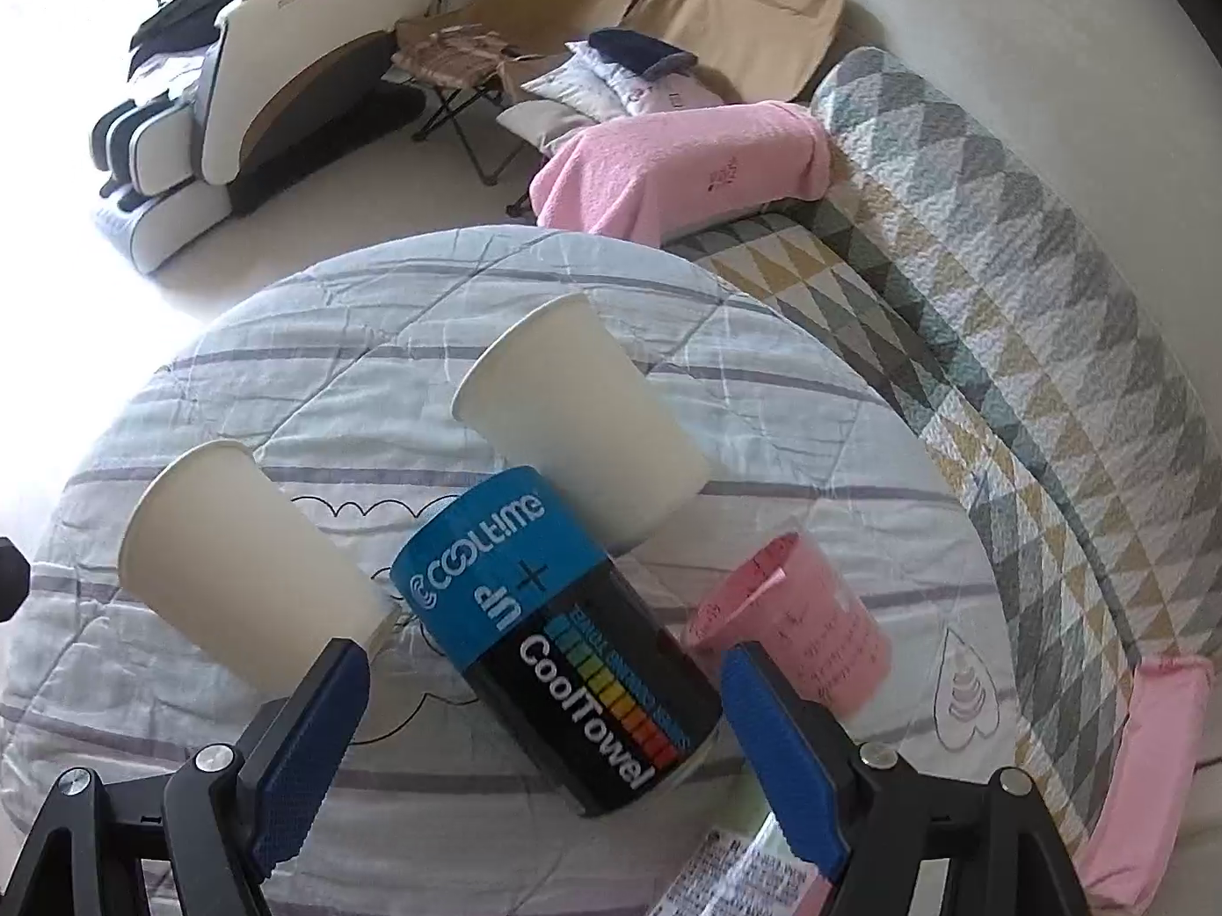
From the camera's view, does the pink measuring cup sit to the right or to the left of the CoolTowel canister? right
Does the width of the CoolTowel canister fall short of 4 centimetres? True or false? false
